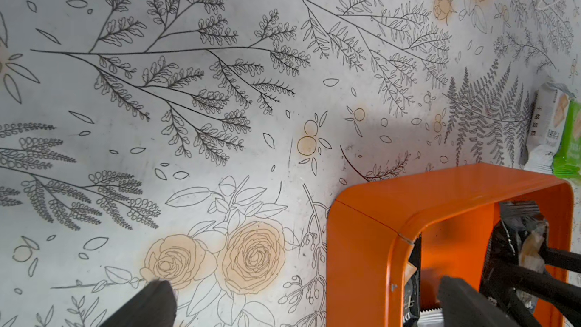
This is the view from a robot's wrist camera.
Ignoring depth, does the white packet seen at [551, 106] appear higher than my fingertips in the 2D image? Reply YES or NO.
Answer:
YES.
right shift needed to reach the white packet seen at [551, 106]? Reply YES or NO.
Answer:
YES.
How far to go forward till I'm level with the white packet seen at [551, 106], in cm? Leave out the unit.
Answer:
19.4
